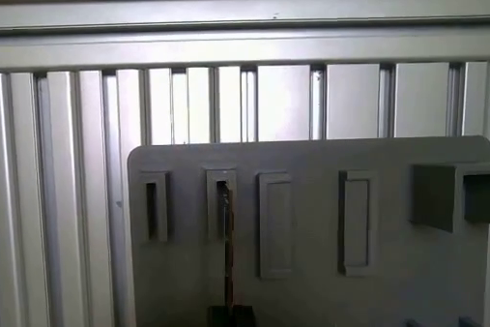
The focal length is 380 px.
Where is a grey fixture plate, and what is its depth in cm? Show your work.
Pixel: (417, 272)
Edge pixels: (133, 260), (485, 251)
Span in pixels = sqrt((485 - 133)**2 + (260 - 251)**2) = 352 px
Physical span ~ 20.5 cm
Distance = focal length * physical span / span in pixels = 380 * 20.5 / 352 = 22.1 cm
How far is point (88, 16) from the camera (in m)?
0.213
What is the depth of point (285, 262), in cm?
21.2
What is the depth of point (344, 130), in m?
0.218
